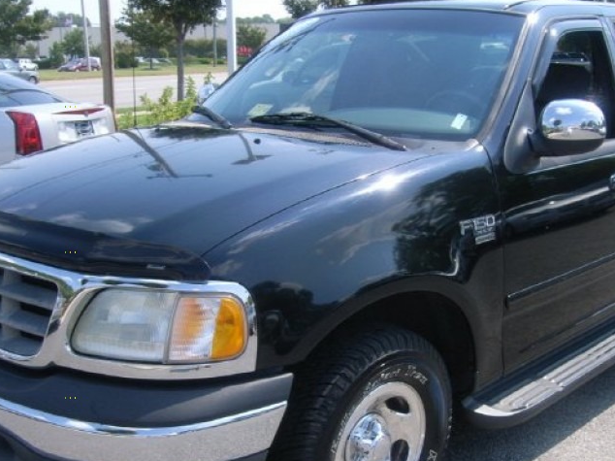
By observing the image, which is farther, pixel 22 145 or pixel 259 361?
pixel 22 145

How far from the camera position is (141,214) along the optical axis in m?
2.59

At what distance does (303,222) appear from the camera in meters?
2.56

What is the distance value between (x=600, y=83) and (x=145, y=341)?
269 cm

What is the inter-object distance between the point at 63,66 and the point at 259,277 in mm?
72278

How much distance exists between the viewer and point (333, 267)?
256cm

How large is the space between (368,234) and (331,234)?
5.7 inches

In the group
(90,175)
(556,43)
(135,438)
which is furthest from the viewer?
(556,43)

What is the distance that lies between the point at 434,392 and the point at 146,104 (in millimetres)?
10800

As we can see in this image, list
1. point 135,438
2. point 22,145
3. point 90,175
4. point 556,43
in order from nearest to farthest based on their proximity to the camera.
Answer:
point 135,438
point 90,175
point 556,43
point 22,145

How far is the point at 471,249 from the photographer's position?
300 cm

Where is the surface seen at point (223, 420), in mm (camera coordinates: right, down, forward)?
(-232, 527, 2322)

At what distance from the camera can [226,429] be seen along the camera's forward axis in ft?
7.63

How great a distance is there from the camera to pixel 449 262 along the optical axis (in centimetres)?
290

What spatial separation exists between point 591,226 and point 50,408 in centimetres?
240

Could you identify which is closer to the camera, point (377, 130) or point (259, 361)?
point (259, 361)

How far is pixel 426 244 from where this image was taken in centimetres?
283

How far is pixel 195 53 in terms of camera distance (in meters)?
77.8

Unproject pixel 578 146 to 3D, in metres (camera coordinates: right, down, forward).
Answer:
(1.08, -0.34, 3.31)

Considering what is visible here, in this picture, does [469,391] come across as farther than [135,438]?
Yes

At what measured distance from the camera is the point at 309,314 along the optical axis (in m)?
2.48

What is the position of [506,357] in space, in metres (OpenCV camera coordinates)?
(0.81, 0.52, 3.34)

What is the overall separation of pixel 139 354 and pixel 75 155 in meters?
1.22
